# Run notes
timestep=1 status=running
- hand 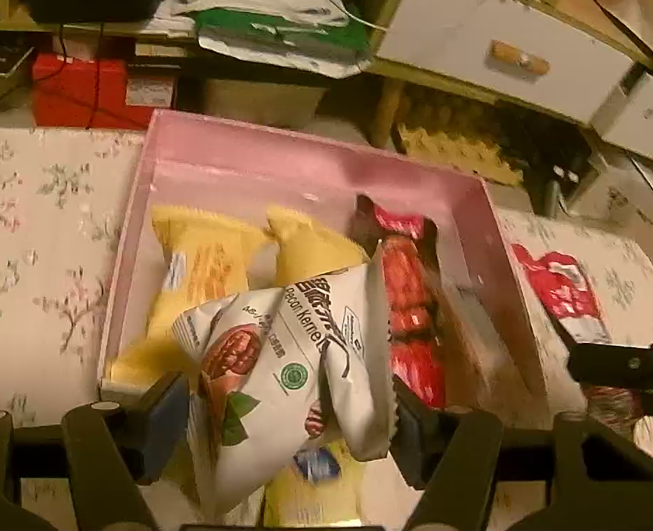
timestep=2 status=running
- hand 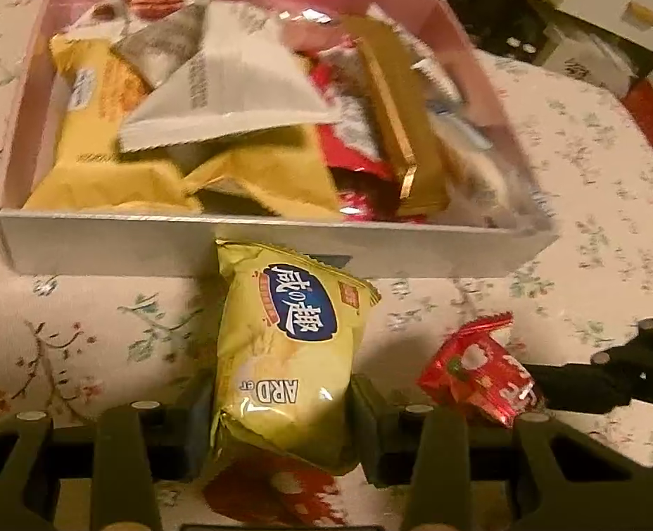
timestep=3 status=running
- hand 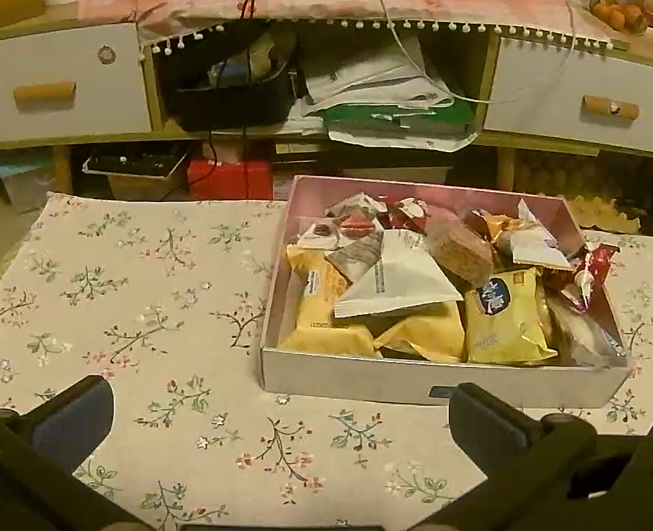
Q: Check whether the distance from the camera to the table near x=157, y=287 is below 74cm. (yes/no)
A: yes
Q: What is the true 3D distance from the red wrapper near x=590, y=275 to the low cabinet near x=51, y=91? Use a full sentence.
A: The vector from the red wrapper near x=590, y=275 to the low cabinet near x=51, y=91 has a length of 80.8cm.
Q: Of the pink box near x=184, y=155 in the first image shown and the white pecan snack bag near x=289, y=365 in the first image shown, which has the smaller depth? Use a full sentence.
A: When the pink box near x=184, y=155 in the first image shown and the white pecan snack bag near x=289, y=365 in the first image shown are compared by distance to the camera, the closer is the white pecan snack bag.
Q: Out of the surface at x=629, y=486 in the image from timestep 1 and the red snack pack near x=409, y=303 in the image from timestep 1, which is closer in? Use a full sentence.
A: Depth-wise, of the surface at x=629, y=486 in the image from timestep 1 and the red snack pack near x=409, y=303 in the image from timestep 1, the nearer is the surface at x=629, y=486 in the image from timestep 1.
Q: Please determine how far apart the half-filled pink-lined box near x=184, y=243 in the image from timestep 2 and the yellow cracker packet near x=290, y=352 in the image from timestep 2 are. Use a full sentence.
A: The vector from the half-filled pink-lined box near x=184, y=243 in the image from timestep 2 to the yellow cracker packet near x=290, y=352 in the image from timestep 2 has a length of 7.0cm.
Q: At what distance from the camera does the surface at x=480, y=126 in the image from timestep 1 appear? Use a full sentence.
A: The distance from the camera to the surface at x=480, y=126 in the image from timestep 1 is 105.5cm.
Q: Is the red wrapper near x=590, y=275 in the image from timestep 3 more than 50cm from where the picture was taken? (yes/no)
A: no
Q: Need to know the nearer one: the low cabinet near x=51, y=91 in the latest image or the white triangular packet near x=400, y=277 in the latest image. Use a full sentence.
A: Measured from the camera, the closer of the low cabinet near x=51, y=91 in the latest image and the white triangular packet near x=400, y=277 in the latest image is the white triangular packet.
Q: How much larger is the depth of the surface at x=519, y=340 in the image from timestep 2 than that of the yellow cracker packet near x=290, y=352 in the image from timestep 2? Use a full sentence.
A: Depth-wise, the surface at x=519, y=340 in the image from timestep 2 exceeds the yellow cracker packet near x=290, y=352 in the image from timestep 2 by 11.9cm.
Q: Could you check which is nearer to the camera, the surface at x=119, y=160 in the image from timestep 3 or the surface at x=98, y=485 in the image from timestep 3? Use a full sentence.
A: When the surface at x=119, y=160 in the image from timestep 3 and the surface at x=98, y=485 in the image from timestep 3 are compared by distance to the camera, the closer is the surface at x=98, y=485 in the image from timestep 3.
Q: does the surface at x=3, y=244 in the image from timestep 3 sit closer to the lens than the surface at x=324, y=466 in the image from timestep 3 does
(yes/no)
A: no
